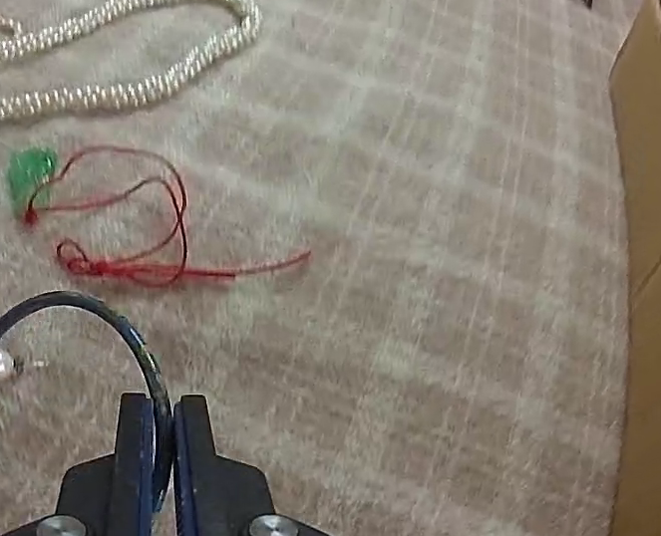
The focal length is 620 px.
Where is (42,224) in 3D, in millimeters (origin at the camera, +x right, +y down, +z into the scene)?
(-91, -14, 180)

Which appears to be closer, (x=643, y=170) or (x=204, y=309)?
(x=204, y=309)

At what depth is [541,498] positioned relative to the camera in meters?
0.165

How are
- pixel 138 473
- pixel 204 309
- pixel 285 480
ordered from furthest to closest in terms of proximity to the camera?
pixel 204 309
pixel 285 480
pixel 138 473

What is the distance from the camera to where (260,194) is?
0.669ft

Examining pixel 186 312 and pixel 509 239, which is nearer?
pixel 186 312

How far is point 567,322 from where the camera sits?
20.1 cm

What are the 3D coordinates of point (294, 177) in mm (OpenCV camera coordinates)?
(-12, -31, 211)

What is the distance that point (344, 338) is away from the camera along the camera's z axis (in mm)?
181

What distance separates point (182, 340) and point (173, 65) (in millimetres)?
125

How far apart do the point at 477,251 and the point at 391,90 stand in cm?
8.3

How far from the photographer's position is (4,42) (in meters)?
0.227

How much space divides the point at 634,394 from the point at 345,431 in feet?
0.330

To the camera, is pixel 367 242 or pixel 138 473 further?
pixel 367 242

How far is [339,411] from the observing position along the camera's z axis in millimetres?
167

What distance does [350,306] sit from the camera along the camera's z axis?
7.36 inches

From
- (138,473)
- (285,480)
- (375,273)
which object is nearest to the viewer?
(138,473)

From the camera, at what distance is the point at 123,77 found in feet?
0.745

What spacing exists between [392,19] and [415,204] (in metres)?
0.119

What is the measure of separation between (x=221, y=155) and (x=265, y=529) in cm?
15.4

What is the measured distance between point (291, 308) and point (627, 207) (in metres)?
0.155

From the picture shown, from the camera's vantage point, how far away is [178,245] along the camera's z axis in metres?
0.186

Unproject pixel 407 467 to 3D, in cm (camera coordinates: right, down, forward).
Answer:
(2.3, 5.4, 16.3)
